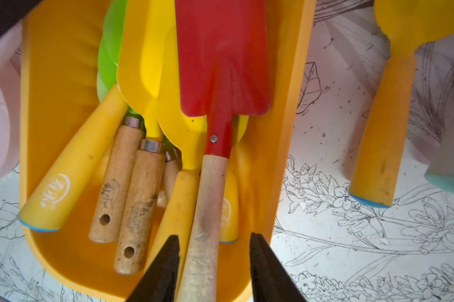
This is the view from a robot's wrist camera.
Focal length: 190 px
| three-part TCP move to the yellow storage box seen at 60,60 (cm) | 10.9 left, 7.4 up, 7.7 forward |
| the yellow shovel seen at 388,119 horizontal side vs hand | right |
| the red-bladed shovel seen at 221,45 sideways distance from gripper (cm) | 0.3 right |
